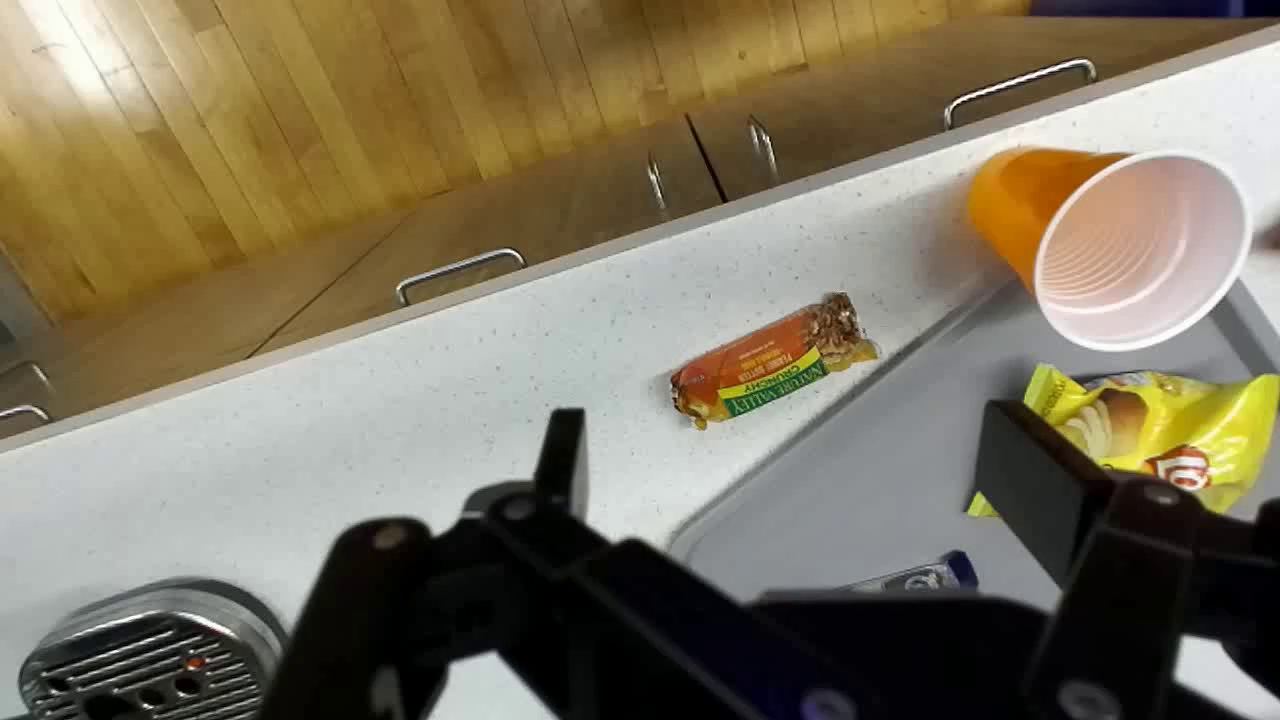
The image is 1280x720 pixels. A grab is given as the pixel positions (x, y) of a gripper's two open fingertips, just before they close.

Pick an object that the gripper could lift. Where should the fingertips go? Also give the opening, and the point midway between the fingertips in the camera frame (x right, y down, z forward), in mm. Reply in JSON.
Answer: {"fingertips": [[746, 309], [775, 412]], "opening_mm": 76, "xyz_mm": [73, 7, 466]}

